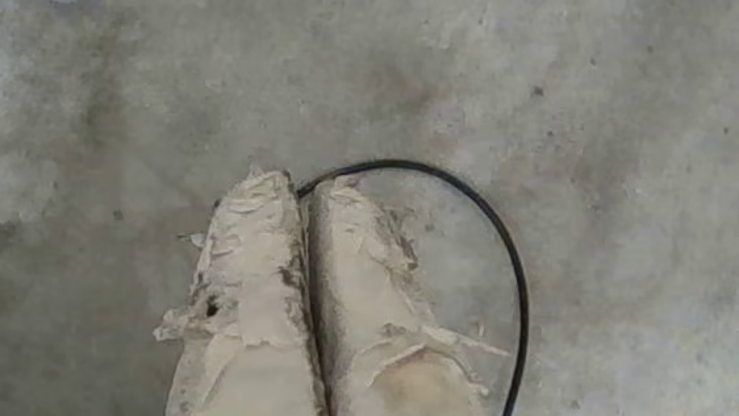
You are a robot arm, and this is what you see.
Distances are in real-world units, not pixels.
How much is the distance from the spot at pixel <738, 279> to the spot at pixel <239, 17>? A rough figure will do.
=> roughly 0.39 metres
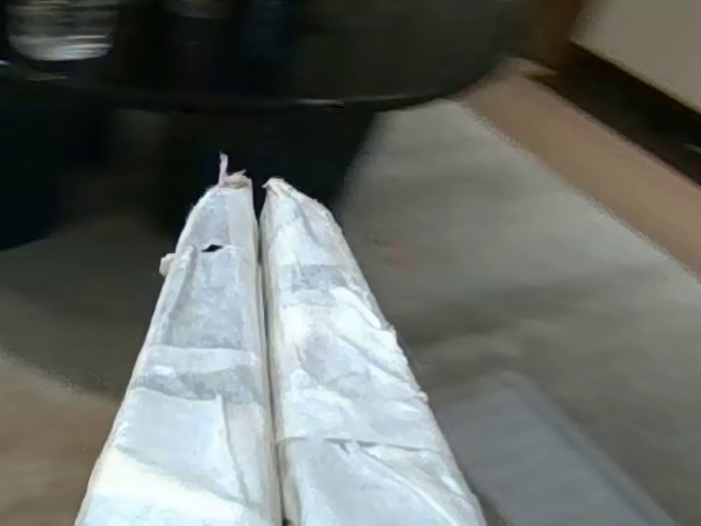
How much is the distance from the spot at pixel <487, 327> to the spot at pixel <104, 315>? A rough figure will do.
=> roughly 0.55 metres
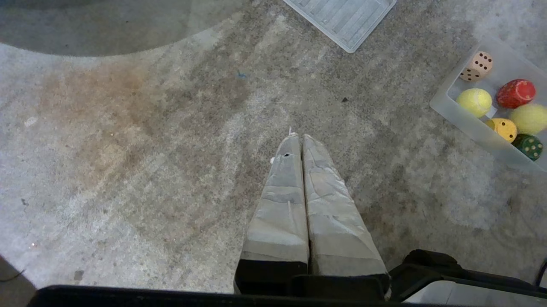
How much is the distance from the spot at pixel <12, 124> to the spot at pixel <540, 116>? A rough figure will do.
=> roughly 1.13 metres
